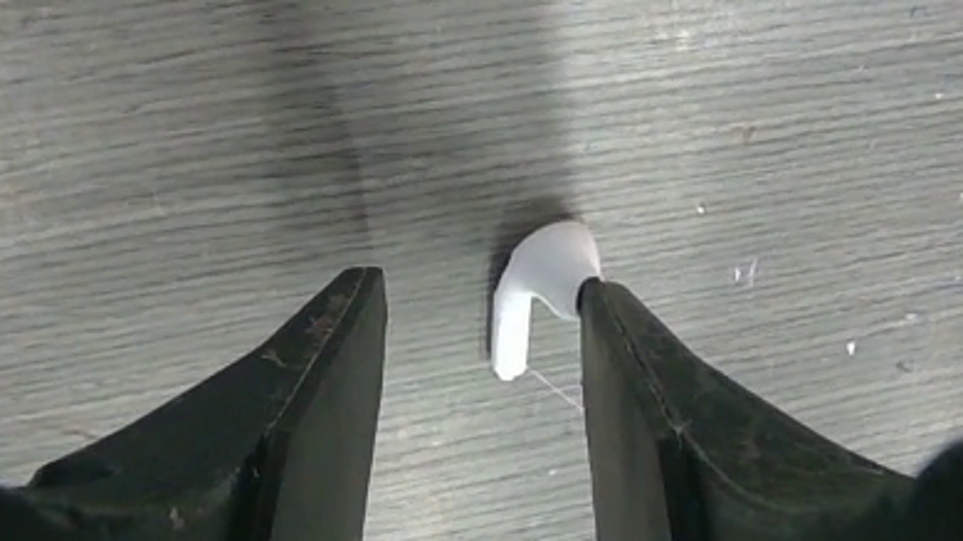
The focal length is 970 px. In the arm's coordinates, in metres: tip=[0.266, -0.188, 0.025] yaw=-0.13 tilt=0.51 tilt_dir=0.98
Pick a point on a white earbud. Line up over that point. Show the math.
White earbud: pixel (554, 263)
Going straight down, the gripper lands at: (459, 252)
Offset right in the image ≈ 0.015 m
Offset up in the image ≈ -0.002 m
Image right, in the arm's axes = (cos(yaw), sin(yaw)) = (cos(-0.13), sin(-0.13)) = (0.992, -0.130)
Image up, in the arm's axes = (-sin(yaw), cos(yaw)) = (0.130, 0.992)
Move = offset right × image right + offset up × image up = 0.015 × (0.992, -0.130) + (-0.002) × (0.130, 0.992) = (0.015, -0.004) m
Target = tip + move = (0.266, -0.188) + (0.015, -0.004) = (0.281, -0.192) m
Length of the move = √(0.015² + (-0.004)²) = 0.016 m
Lined up before the move (within 0.02 m)? 0.016 < 0.02, so yes
